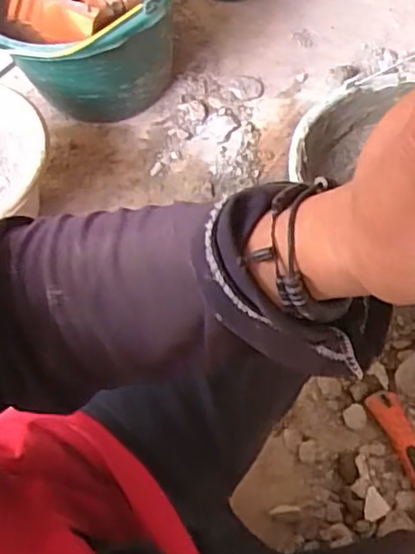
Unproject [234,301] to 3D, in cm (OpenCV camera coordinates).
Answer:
(1.1, 0.9, 25.2)

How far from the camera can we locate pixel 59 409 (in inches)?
14.37

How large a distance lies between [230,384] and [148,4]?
0.482m

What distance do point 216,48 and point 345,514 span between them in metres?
0.727

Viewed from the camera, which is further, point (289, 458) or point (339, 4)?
point (339, 4)

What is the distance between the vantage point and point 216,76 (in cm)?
99.6

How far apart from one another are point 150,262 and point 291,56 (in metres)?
0.824

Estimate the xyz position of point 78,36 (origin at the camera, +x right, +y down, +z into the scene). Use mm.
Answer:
(-161, -301, 777)

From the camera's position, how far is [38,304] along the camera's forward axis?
1.037 feet

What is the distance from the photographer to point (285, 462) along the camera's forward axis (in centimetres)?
76.5

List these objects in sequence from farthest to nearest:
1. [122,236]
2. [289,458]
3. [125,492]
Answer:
1. [289,458]
2. [125,492]
3. [122,236]

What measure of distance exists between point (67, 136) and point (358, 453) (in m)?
0.624

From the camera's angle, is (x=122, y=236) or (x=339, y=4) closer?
(x=122, y=236)

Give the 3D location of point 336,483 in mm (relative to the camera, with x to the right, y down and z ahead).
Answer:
(151, 237, 750)

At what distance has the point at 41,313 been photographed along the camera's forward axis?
31.7cm

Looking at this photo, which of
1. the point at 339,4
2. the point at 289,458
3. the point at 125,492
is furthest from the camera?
the point at 339,4

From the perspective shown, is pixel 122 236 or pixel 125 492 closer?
pixel 122 236

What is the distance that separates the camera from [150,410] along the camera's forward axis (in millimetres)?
516

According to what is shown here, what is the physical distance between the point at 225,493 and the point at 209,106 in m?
0.626

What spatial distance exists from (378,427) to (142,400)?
377 mm

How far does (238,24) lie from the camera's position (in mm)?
1039

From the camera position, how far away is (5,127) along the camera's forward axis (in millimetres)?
855

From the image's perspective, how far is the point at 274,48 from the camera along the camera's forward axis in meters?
1.014
